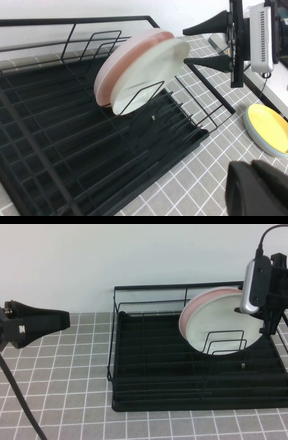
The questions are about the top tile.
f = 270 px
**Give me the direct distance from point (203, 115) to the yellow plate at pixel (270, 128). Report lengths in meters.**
0.260

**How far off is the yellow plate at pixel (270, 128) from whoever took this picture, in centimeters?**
84.2

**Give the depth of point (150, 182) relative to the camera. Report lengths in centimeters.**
48.2

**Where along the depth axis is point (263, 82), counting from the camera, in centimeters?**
96.6

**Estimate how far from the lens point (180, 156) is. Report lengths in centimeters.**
55.0

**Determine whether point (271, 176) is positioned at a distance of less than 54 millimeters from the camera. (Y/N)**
N

